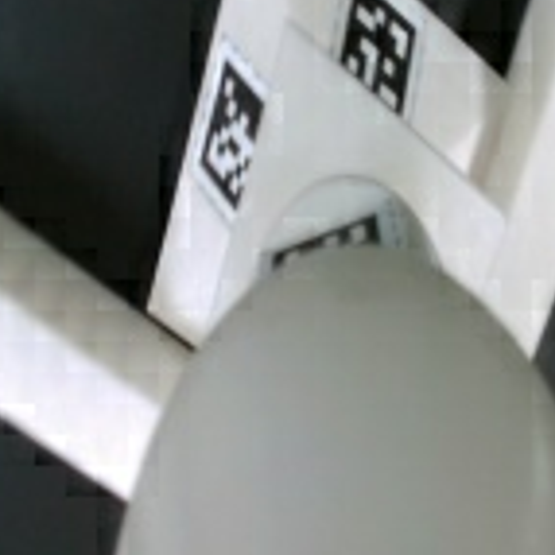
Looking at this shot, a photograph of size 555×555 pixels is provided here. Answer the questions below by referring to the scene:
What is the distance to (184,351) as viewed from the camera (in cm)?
19.1

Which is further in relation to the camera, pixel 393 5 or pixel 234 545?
pixel 393 5

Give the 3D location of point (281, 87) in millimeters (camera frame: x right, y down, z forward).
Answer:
(1, -22, 129)

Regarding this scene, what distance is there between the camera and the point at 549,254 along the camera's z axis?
16.9 cm

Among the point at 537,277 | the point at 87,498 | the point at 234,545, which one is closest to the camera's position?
the point at 234,545

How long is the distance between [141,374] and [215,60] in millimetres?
54

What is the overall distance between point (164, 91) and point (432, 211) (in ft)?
0.30

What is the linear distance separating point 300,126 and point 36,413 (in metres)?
0.09

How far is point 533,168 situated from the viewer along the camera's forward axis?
0.17m

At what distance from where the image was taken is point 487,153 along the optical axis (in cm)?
18.2

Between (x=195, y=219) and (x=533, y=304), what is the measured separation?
9.9 cm

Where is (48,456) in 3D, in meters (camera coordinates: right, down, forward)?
(-0.076, 0.034, 0.210)

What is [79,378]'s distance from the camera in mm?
173

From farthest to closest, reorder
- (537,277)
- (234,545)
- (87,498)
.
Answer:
1. (87,498)
2. (537,277)
3. (234,545)

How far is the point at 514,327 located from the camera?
0.17 meters

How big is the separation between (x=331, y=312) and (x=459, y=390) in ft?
0.05

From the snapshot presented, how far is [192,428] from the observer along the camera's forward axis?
2.73 inches

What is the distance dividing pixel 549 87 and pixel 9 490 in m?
0.18

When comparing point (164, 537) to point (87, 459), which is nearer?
point (164, 537)

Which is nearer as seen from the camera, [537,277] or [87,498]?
[537,277]

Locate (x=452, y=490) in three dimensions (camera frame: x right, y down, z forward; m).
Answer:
(0.018, 0.013, 0.063)

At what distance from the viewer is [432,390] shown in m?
0.07

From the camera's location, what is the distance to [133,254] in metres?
0.20
